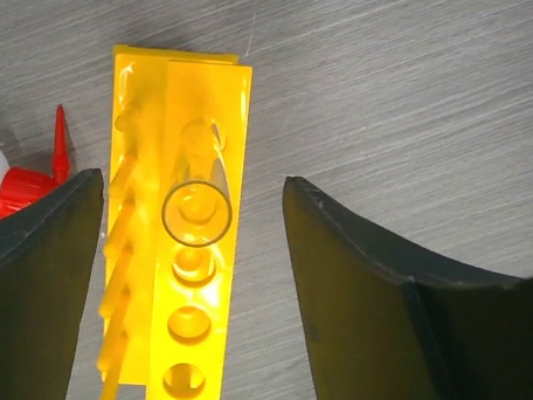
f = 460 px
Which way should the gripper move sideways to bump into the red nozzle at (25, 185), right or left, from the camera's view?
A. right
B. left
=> B
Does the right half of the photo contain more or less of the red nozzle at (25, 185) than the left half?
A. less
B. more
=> A
